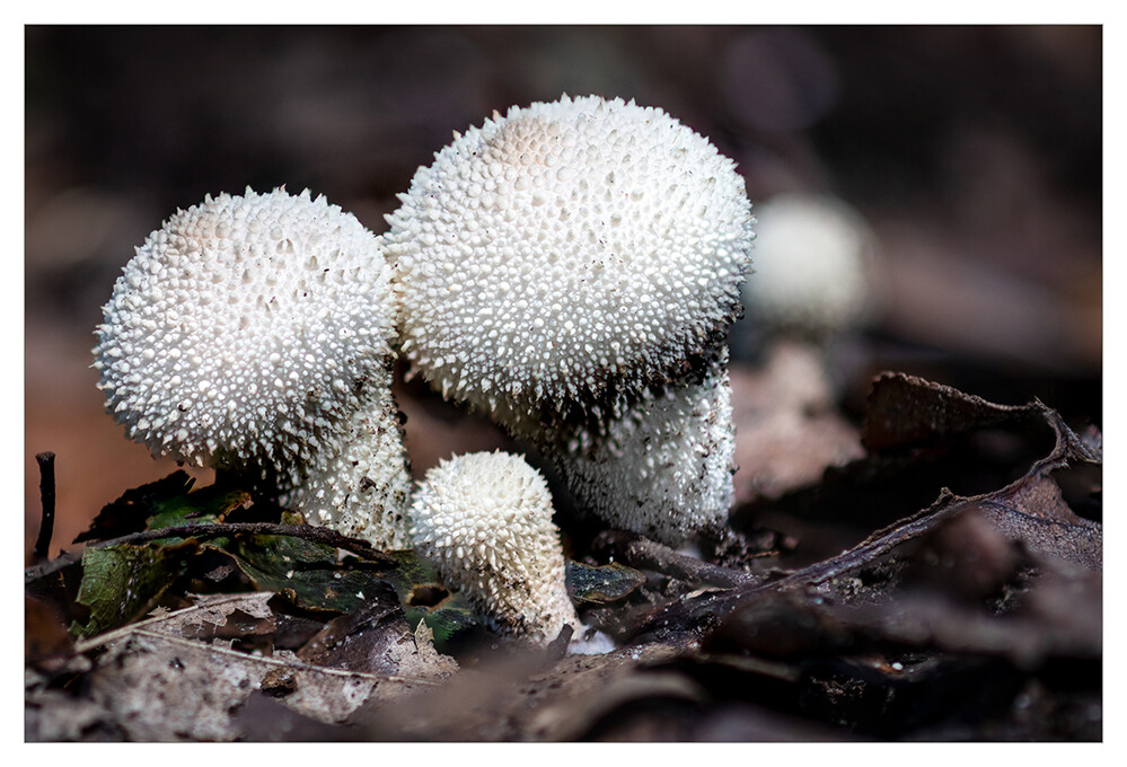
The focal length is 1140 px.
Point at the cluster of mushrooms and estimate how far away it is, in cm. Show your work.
Pixel: (486, 317)
Edges: (103, 376), (739, 313)
Size in the image = √((739 − 103)² + (376 − 313)²) = 639 px
Actual size ≈ 6.5 cm
Depth = focal length × actual size ÷ size in the image = 1140 × 6.5 ÷ 639 = 11.6 cm
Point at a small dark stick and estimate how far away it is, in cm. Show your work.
Pixel: (46, 504)
Edges: (43, 560), (49, 450)
Size in the image = √((49 − 43)² + (560 − 450)²) = 110 px
Actual size ≈ 1.2 cm
Depth = focal length × actual size ÷ size in the image = 1140 × 1.2 ÷ 110 = 12.4 cm
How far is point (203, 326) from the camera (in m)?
0.11
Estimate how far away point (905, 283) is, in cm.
13.9
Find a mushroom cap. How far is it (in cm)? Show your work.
Pixel: (569, 255)
Edges: (403, 319), (745, 191)
Size in the image = √((745 − 403)² + (319 − 191)²) = 365 px
Actual size ≈ 3.7 cm
Depth = focal length × actual size ÷ size in the image = 1140 × 3.7 ÷ 365 = 11.6 cm
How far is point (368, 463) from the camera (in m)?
0.12
